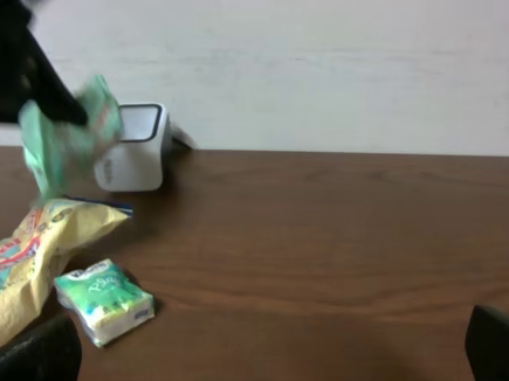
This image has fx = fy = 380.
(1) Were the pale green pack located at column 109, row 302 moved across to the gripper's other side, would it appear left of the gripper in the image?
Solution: no
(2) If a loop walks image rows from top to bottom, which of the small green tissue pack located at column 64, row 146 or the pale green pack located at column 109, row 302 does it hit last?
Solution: the pale green pack
